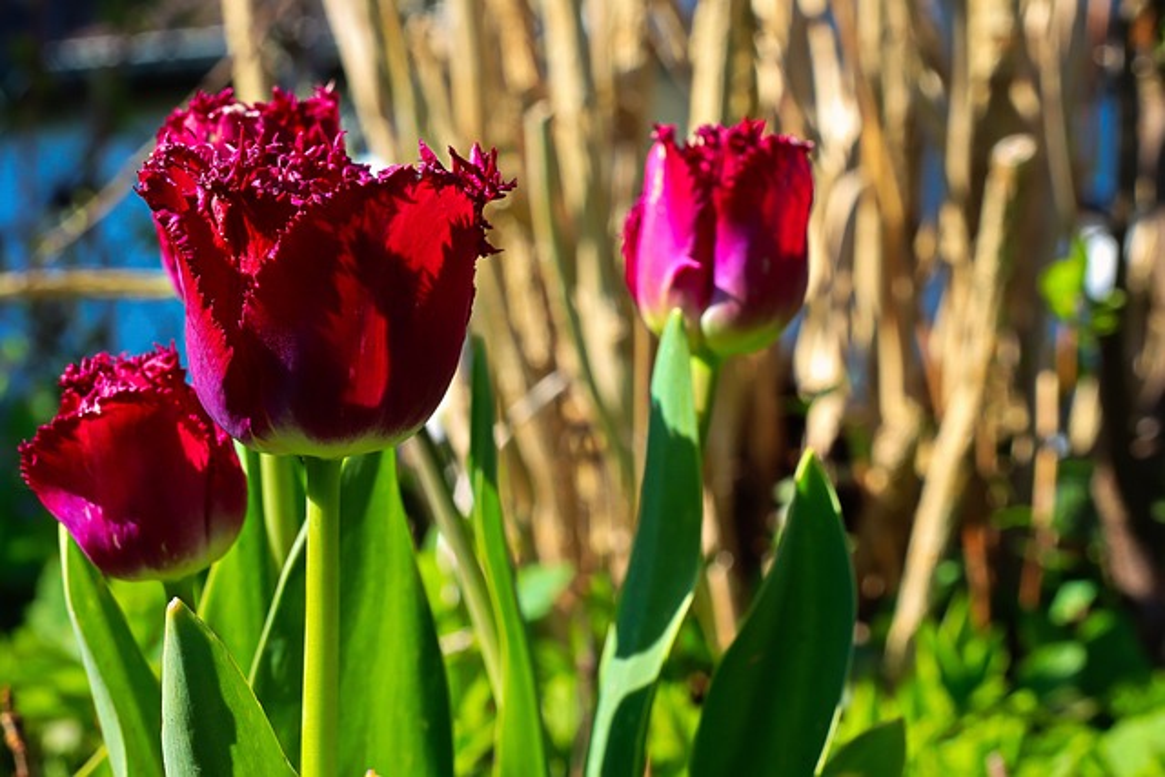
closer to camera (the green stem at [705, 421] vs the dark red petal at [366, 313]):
the dark red petal
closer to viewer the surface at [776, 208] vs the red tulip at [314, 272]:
the red tulip at [314, 272]
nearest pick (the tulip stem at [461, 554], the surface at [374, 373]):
the surface at [374, 373]
